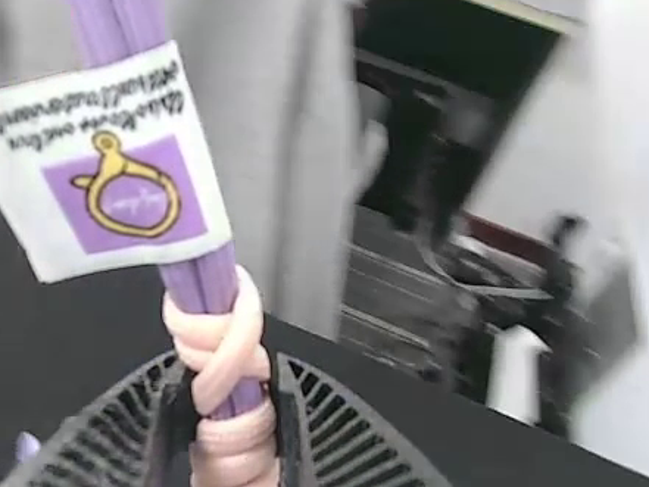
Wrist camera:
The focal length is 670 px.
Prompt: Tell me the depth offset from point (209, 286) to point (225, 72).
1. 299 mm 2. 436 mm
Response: 2

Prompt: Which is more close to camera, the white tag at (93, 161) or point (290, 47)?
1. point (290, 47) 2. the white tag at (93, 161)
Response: 2

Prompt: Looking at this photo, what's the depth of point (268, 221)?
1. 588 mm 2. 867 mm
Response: 1

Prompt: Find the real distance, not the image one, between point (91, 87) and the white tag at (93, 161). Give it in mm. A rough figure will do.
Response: 11 mm

